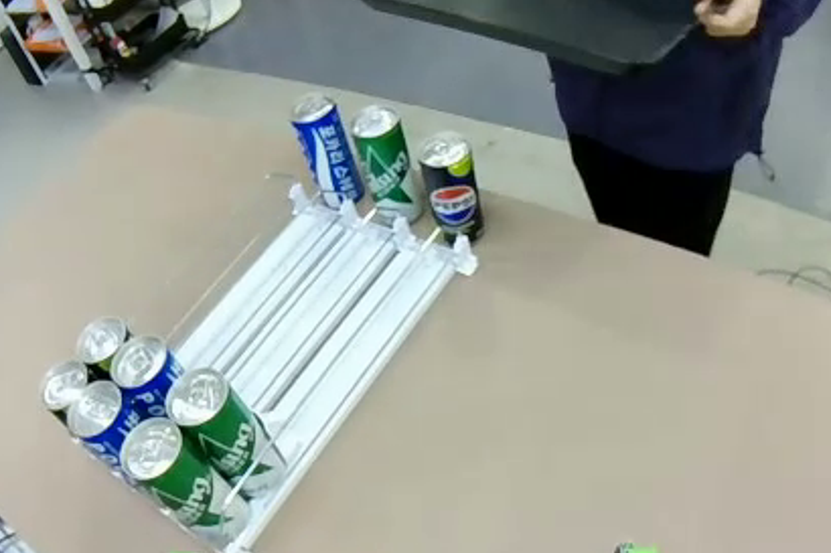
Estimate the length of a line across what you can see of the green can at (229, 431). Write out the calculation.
Physical size ≈ 5.0 cm
Edges: (205, 454), (251, 411)
Size in the image = √((251 - 205)² + (454 - 411)²) = 63 px
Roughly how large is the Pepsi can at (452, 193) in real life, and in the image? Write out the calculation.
Physical size ≈ 10.4 cm
Edges: (440, 132), (460, 234)
Size in the image = √((460 - 440)² + (234 - 132)²) = 104 px
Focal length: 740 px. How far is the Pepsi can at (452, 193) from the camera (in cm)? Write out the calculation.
Distance = focal length × physical size / size in the image = 740 × 10.4 / 104 = 74.0 cm
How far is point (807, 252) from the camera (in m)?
1.76
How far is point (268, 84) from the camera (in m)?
2.66
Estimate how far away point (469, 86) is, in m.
2.41
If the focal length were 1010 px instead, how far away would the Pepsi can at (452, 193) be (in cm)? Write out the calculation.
Distance = focal length × physical size / size in the image = 1010 × 10.4 / 104 = 101.0 cm
